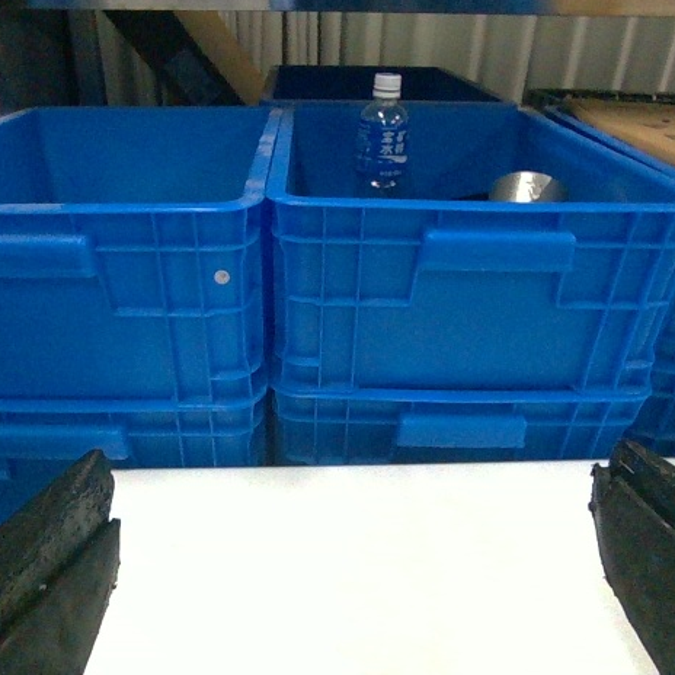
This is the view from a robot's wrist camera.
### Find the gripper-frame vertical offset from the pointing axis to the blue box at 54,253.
down 7.3 centimeters

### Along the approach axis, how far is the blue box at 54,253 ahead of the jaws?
27.4 centimeters

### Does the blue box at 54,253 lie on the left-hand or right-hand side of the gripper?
left

